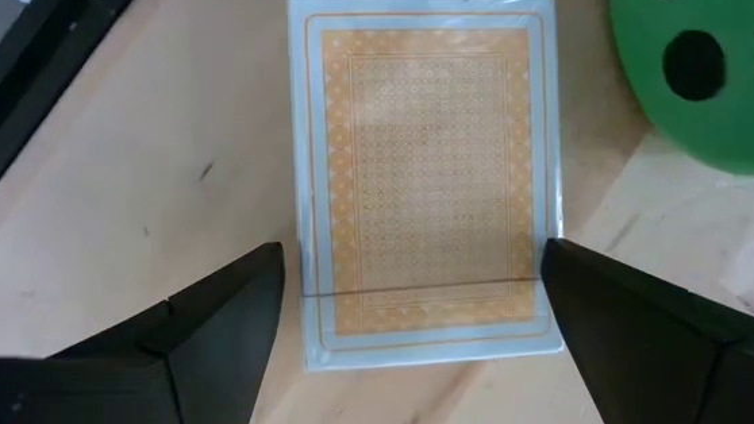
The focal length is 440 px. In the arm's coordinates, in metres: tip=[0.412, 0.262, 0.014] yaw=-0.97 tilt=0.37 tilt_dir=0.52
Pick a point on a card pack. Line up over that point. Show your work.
Card pack: pixel (422, 181)
Where the gripper would land: (424, 265)
Error right in the picture ≈ -0.002 m
Error up in the picture ≈ 0.021 m
Picture right, in the arm's axes = (cos(yaw), sin(yaw)) = (cos(-0.97), sin(-0.97)) = (0.565, -0.825)
Picture up, in the arm's axes = (-sin(yaw), cos(yaw)) = (0.825, 0.565)
Move = error right × picture right + error up × picture up = -0.002 × (0.565, -0.825) + 0.021 × (0.825, 0.565) = (0.016, 0.014) m
New position = tip + move = (0.412, 0.262) + (0.016, 0.014) = (0.428, 0.276) m
Distance to move = √(0.016² + 0.014²) = 0.021 m
Lined up already (within 0.02 m)? 0.021 ≥ 0.02, so no
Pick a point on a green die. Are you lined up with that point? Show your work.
Green die: pixel (737, 50)
Where the gripper would land: (424, 265)
Error right in the picture ≈ 0.062 m
Error up in the picture ≈ 0.047 m
Picture right, in the arm's axes = (cos(yaw), sin(yaw)) = (cos(-0.97), sin(-0.97)) = (0.565, -0.825)
Picture up, in the arm's axes = (-sin(yaw), cos(yaw)) = (0.825, 0.565)
Move = error right × picture right + error up × picture up = 0.062 × (0.565, -0.825) + 0.047 × (0.825, 0.565) = (0.074, -0.025) m
New position = tip + move = (0.412, 0.262) + (0.074, -0.025) = (0.486, 0.237) m
Distance to move = √(0.074² + (-0.025)²) = 0.078 m
Lined up (within 0.02 m)? 0.078 ≥ 0.02, so no
